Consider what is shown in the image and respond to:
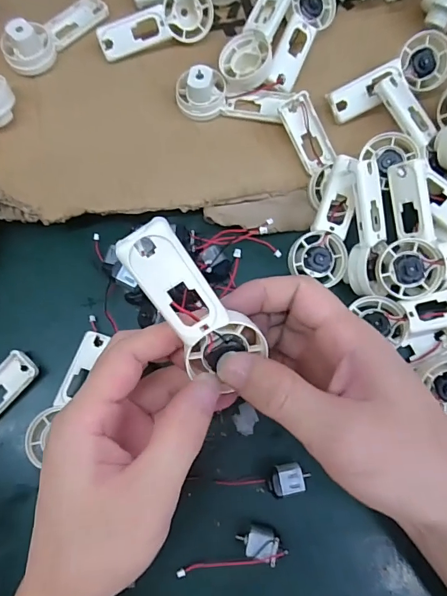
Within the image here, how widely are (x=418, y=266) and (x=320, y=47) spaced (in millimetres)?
211

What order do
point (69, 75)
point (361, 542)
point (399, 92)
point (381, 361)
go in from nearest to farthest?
point (381, 361) → point (361, 542) → point (399, 92) → point (69, 75)

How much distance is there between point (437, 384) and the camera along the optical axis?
0.917 ft

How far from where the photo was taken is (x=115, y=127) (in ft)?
1.076

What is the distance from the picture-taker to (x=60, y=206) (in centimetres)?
30.9

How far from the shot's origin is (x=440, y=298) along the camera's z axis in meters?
0.283

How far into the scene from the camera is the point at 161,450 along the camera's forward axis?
0.584ft

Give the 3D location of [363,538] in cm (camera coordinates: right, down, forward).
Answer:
(9.0, 15.6, 27.7)

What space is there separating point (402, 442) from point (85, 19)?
1.282 ft

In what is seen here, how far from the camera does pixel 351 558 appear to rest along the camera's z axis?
0.278 metres

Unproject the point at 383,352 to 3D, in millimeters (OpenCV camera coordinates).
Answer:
(69, 23, 185)

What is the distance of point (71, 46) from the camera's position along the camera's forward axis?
0.342 meters

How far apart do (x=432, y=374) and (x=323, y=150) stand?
179 millimetres

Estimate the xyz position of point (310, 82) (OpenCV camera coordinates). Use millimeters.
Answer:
(71, -178, 346)

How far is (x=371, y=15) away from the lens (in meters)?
0.360

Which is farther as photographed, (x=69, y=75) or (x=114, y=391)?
(x=69, y=75)

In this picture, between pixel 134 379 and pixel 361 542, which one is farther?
pixel 361 542

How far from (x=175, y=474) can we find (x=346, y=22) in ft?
1.241

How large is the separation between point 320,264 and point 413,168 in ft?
0.283

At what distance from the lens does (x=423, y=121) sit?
312 mm

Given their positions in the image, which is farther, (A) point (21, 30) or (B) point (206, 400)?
(A) point (21, 30)

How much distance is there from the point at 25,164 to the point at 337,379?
0.279 meters

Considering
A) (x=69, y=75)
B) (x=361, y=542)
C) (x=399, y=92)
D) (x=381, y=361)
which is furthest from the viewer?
(x=69, y=75)
